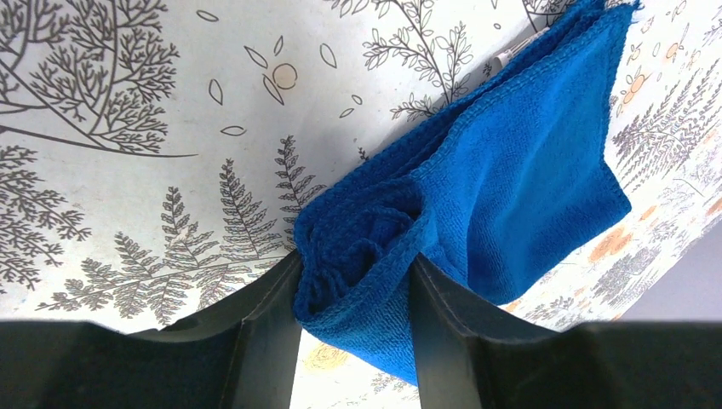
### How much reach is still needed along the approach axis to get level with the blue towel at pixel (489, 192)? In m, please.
0.031

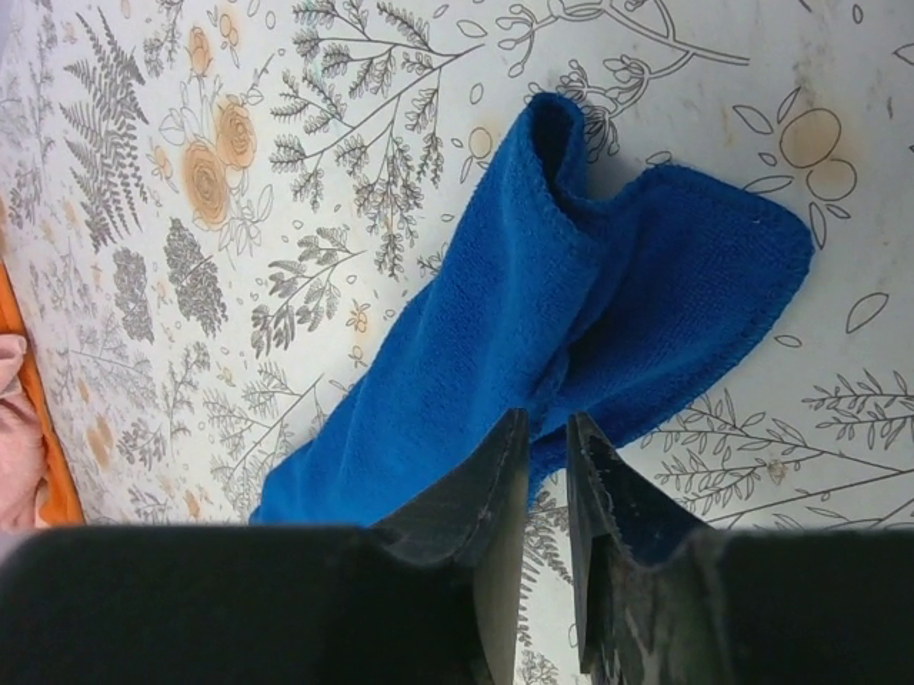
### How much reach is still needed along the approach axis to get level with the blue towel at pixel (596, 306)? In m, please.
0.027

